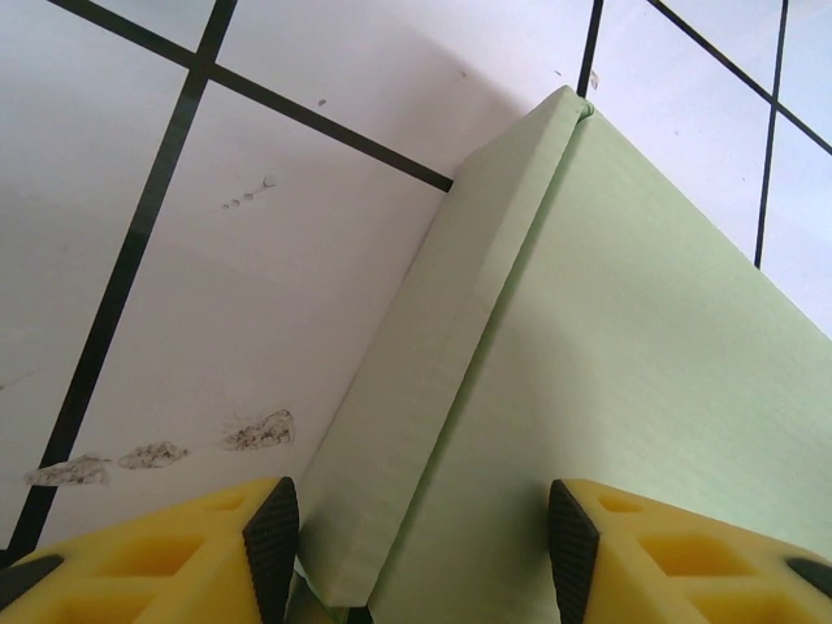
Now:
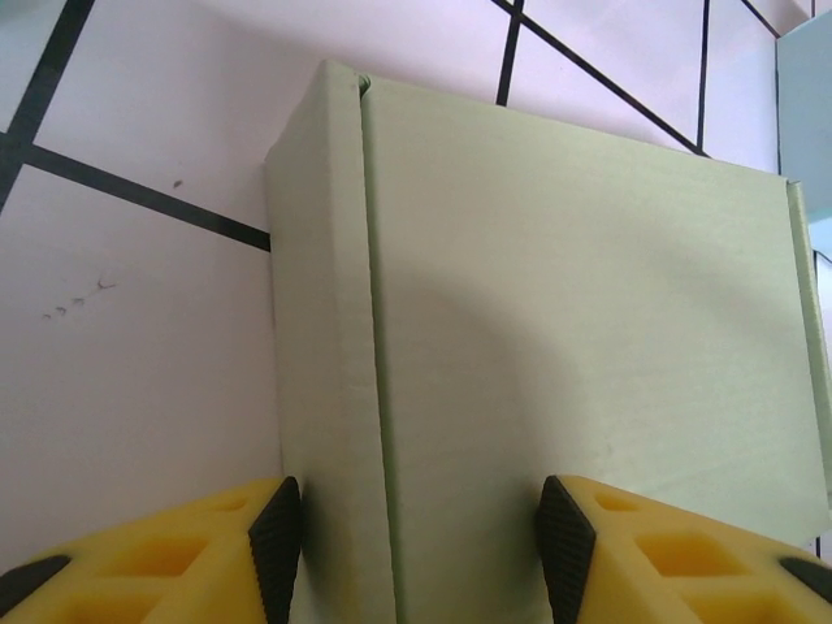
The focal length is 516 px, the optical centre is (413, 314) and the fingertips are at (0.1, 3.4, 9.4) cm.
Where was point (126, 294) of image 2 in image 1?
[284, 193]
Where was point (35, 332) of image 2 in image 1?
[212, 220]
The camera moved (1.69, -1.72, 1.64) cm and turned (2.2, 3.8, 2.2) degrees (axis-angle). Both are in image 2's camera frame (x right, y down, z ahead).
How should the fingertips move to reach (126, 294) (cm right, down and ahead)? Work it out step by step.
Match in image 1: (284, 193)
Lens distortion: small
Corrected for the turn = (284, 193) rotated by (-2.2, -3.8, -2.2) degrees = (244, 217)
Shift in x = 244 − 126 = 118 px
Pixels from centre = 244 − 413 = -169 px
Depth = (focal length × move right − pixels from centre × move ahead) ÷ shift = (516 × 1.69 − (-169) × 1.64) ÷ 118 = (872.04 − (-277.16)) ÷ 118 = 1149.2 ÷ 118 = 9.7 cm
Right of the camera = (x − centre x) × depth ÷ focal length = (126 − 413) × 9.7 ÷ 516 = -5.4 cm
Down from the camera = (y − centre y) × depth ÷ focal length = (294 − 314) × 9.7 ÷ 516 = -0.4 cm
From the fingertips = (right, down, depth) − fingertips = (-5.4, -0.4, 9.7) − (0.1, 3.4, 9.4) = (-5.5, -3.8, 0.3) cm
Between the fingers? no
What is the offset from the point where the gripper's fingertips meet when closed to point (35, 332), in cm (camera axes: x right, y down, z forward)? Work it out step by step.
Match in image 1: (212, 220)
Lens distortion: small
Corrected for the turn = (212, 220) rotated by (-2.2, -3.8, -2.2) degrees = (170, 247)
Shift in x = 170 − 35 = 135 px
Pixels from centre = 170 − 413 = -243 px
Depth = (focal length × move right − pixels from centre × move ahead) ÷ shift = (516 × 1.69 − (-243) × 1.64) ÷ 135 = (872.04 − (-398.52)) ÷ 135 = 1270.56 ÷ 135 = 9.4 cm
Right of the camera = (x − centre x) × depth ÷ focal length = (35 − 413) × 9.4 ÷ 516 = -6.9 cm
Down from the camera = (y − centre y) × depth ÷ focal length = (332 − 314) × 9.4 ÷ 516 = 0.3 cm
From the fingertips = (right, down, depth) − fingertips = (-6.9, 0.3, 9.4) − (0.1, 3.4, 9.4) = (-7.0, -3.1, 0.0) cm
Between the fingers? no
